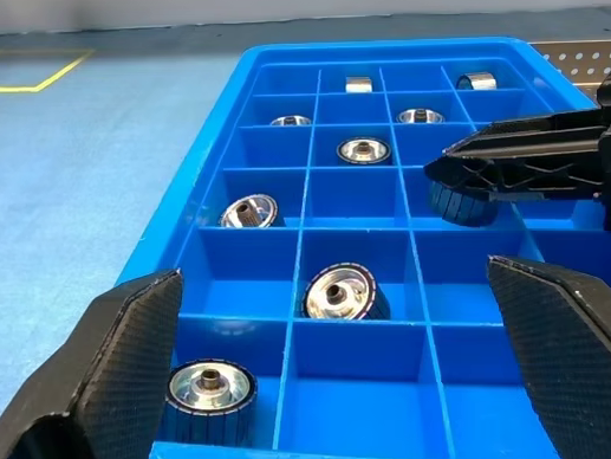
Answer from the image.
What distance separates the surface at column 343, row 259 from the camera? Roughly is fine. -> 23 cm
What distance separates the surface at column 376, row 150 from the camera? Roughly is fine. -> 29 cm
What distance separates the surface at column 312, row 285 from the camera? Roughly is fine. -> 21 cm
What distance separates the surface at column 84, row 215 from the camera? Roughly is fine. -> 36 cm
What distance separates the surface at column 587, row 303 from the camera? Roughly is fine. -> 7 cm
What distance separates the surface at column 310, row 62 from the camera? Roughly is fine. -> 39 cm
